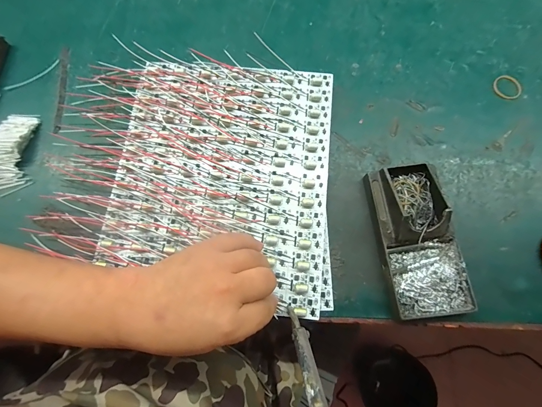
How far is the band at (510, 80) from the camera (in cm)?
35.6
